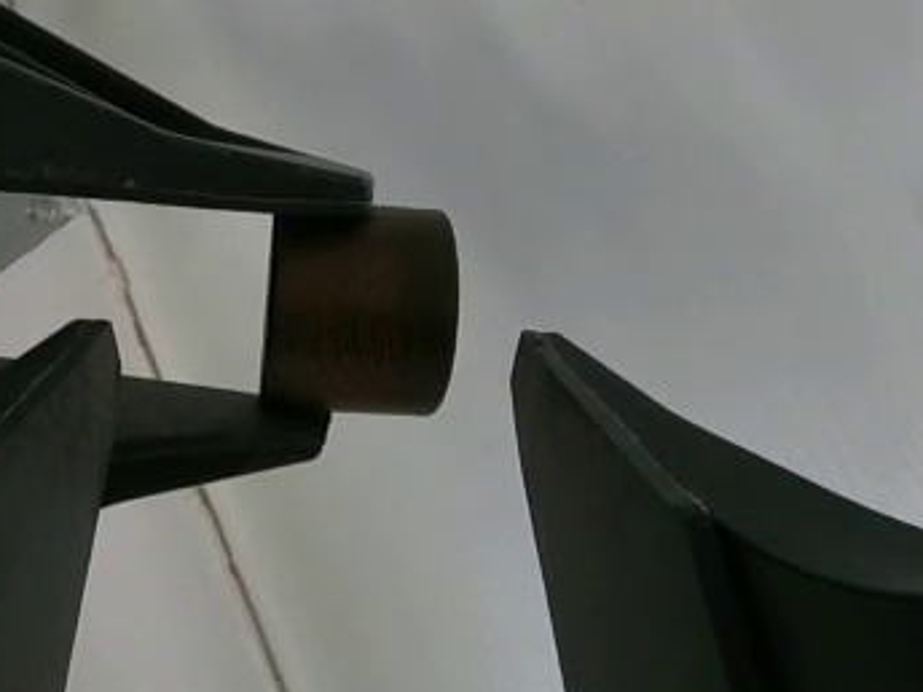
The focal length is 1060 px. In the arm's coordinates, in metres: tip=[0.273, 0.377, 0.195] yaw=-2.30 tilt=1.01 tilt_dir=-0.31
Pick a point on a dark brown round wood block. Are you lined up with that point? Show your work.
Dark brown round wood block: pixel (363, 315)
Where the gripper would land if lowered straight down: (372, 341)
Offset right in the picture ≈ -0.001 m
Offset up in the picture ≈ 0.004 m
Picture right, in the arm's axes = (cos(yaw), sin(yaw)) = (cos(-2.30), sin(-2.30)) = (-0.666, -0.746)
Picture up, in the arm's axes = (-sin(yaw), cos(yaw)) = (0.746, -0.666)
Move = offset right × picture right + offset up × picture up = -0.001 × (-0.666, -0.746) + 0.004 × (0.746, -0.666) = (0.004, -0.002) m
Target = tip + move = (0.273, 0.377) + (0.004, -0.002) = (0.277, 0.375) m
Length of the move = √(0.004² + (-0.002)²) = 0.004 m
Lined up (within 0.02 m)? 0.004 < 0.02, so yes
